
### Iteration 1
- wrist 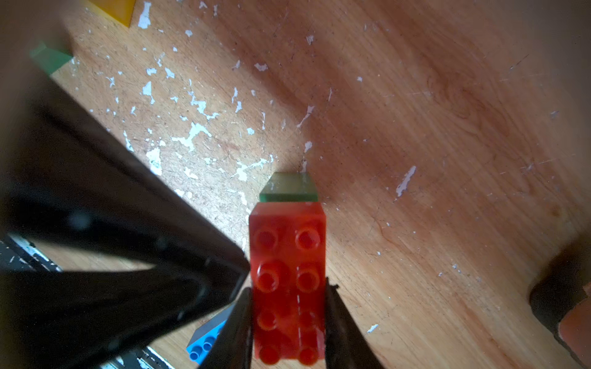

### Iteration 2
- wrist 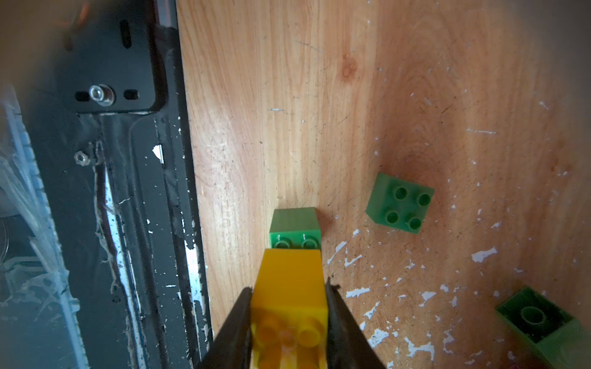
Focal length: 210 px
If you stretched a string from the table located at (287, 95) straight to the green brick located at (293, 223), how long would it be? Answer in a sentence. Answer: In the real scene, the table located at (287, 95) and the green brick located at (293, 223) are separated by 82 millimetres, point to point.
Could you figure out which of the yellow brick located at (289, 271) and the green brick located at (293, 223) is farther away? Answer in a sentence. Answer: For the yellow brick located at (289, 271) versus the green brick located at (293, 223), the deeper object is the green brick.
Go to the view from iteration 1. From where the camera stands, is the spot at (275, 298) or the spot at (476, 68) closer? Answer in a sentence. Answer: Between the spot at (476, 68) and the spot at (275, 298), the nearer to the camera turns out to be the spot at (275, 298).
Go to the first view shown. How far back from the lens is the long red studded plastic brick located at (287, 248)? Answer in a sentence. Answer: The camera sees the long red studded plastic brick located at (287, 248) at a depth of 82 millimetres.
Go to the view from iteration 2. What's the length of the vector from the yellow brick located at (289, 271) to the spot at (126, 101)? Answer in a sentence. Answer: The actual distance between the yellow brick located at (289, 271) and the spot at (126, 101) is close to 153 millimetres.
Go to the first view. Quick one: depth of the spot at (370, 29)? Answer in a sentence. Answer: Seen from the camera, the spot at (370, 29) lies at a depth of 164 millimetres.
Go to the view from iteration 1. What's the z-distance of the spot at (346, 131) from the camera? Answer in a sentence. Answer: From where the picture was taken, the spot at (346, 131) is about 176 millimetres away.
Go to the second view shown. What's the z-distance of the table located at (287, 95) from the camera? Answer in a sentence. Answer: The distance between the lens and the table located at (287, 95) is 144 millimetres.
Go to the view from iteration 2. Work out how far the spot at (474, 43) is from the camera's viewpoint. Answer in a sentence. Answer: The estimated depth of the spot at (474, 43) from the camera is 136 millimetres.
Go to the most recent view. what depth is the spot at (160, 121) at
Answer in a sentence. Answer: The camera's distance to the spot at (160, 121) comes out to 151 millimetres.
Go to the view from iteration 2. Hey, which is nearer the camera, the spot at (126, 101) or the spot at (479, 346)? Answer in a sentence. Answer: Of the spot at (479, 346) and the spot at (126, 101), the one nearer the lens is the spot at (126, 101).
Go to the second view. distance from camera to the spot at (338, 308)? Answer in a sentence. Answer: From where the picture was taken, the spot at (338, 308) is about 77 millimetres away.
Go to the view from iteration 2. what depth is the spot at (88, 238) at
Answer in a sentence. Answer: Seen from the camera, the spot at (88, 238) lies at a depth of 169 millimetres.
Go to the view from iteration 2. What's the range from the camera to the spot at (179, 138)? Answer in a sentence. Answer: The distance between the lens and the spot at (179, 138) is 153 millimetres.
